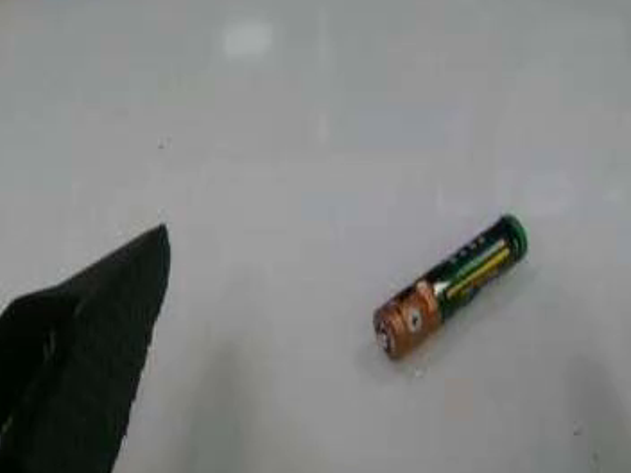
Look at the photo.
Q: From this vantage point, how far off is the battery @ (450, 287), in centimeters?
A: 13.3 cm.
